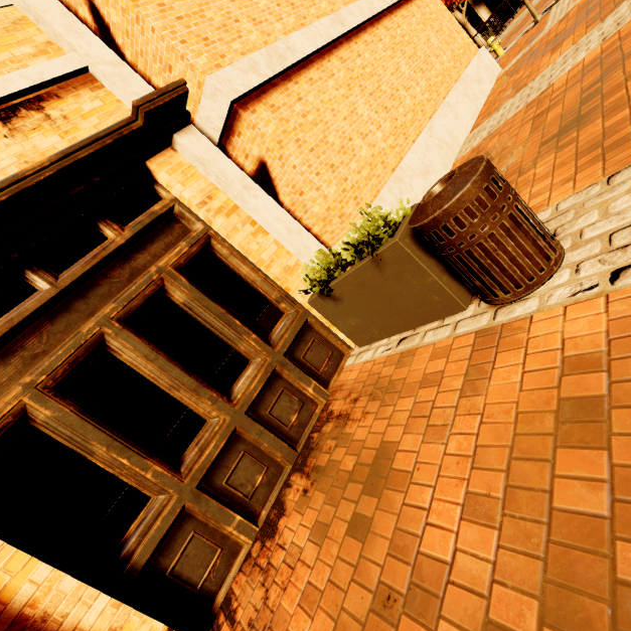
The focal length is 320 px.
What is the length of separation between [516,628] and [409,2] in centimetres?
1133

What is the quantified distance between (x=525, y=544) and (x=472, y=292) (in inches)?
71.3

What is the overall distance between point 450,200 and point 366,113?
4.68 metres

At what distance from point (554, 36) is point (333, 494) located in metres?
10.2

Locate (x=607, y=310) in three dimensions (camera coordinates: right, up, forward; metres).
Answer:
(1.55, 0.03, 1.70)

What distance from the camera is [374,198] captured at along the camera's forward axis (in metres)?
5.04

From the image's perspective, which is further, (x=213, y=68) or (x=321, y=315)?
(x=213, y=68)

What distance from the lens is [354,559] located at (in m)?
1.90

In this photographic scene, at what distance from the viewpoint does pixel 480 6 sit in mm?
20778

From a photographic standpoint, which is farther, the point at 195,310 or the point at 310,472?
the point at 195,310

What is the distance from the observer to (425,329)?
296 centimetres

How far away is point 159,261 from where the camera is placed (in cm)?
328

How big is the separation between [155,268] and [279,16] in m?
4.95

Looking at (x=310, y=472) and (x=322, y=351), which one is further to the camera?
(x=322, y=351)

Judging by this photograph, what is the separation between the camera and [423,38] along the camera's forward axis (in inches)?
304

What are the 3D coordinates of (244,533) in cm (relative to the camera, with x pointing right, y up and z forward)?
(-64, -195, 290)

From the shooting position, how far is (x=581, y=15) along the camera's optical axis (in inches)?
251

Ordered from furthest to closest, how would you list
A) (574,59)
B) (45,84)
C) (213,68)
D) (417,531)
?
(574,59) → (213,68) → (45,84) → (417,531)

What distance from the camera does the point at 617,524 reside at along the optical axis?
113cm

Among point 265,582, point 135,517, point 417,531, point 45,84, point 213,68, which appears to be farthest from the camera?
point 213,68

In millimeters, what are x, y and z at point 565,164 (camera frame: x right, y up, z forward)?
(2367, 1432, 3029)

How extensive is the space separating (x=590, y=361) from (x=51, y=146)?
4.37 m

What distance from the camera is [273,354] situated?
11.6ft
